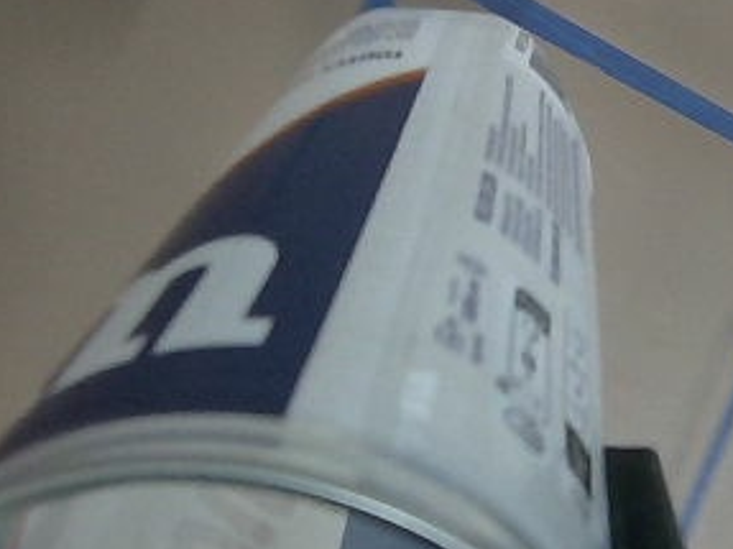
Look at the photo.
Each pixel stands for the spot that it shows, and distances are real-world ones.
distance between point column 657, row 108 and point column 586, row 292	0.289 m
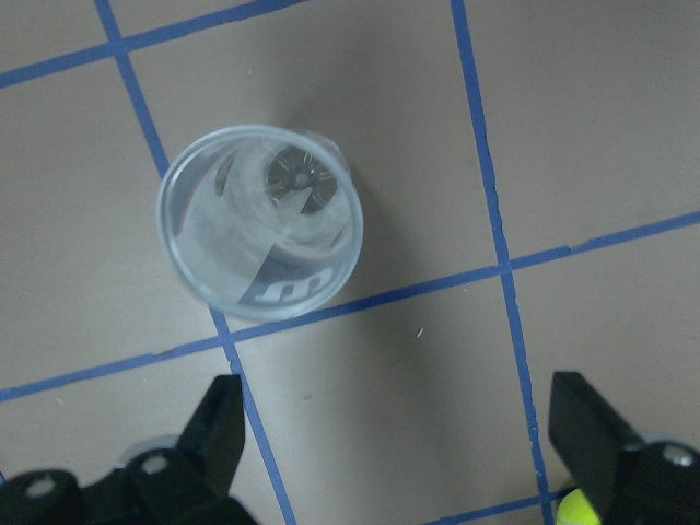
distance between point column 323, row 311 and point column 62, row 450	0.266 m
